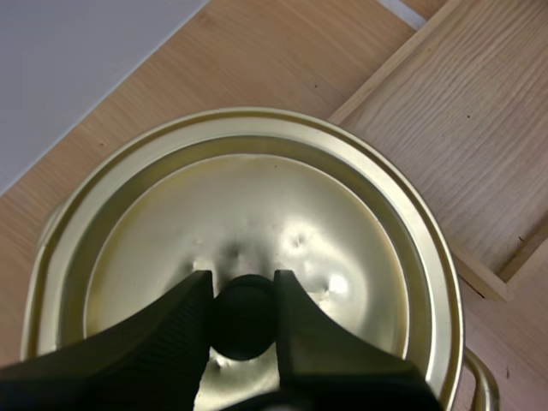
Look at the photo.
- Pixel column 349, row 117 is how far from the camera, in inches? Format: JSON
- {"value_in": 9.3}
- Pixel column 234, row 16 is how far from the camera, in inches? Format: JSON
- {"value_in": 10.7}
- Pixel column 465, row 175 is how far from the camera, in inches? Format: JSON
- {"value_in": 9.1}
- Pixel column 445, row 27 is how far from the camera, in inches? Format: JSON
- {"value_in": 9.8}
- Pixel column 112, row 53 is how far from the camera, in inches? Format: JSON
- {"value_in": 10.4}
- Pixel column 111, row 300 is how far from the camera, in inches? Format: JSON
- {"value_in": 5.7}
